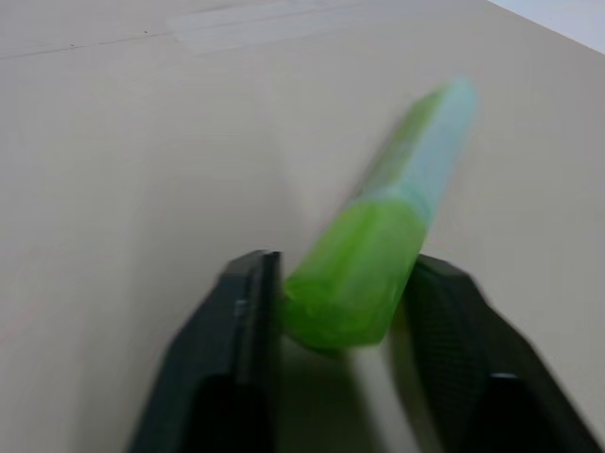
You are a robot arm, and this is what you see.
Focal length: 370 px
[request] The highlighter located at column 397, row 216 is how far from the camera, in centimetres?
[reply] Looks like 9.0 cm.
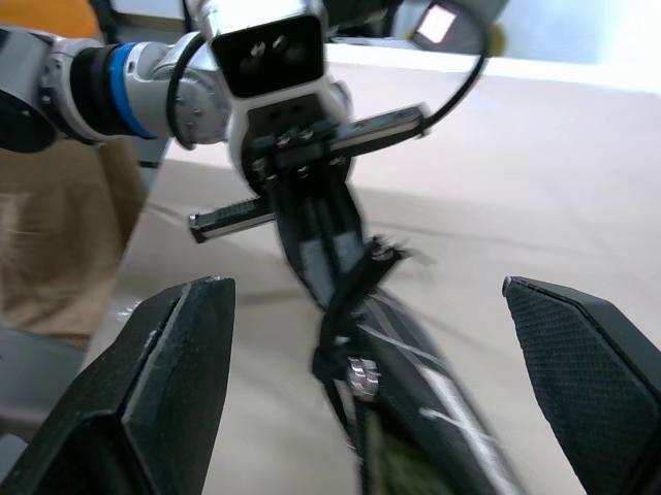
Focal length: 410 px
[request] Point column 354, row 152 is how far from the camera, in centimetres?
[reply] Looks like 19.6 cm.
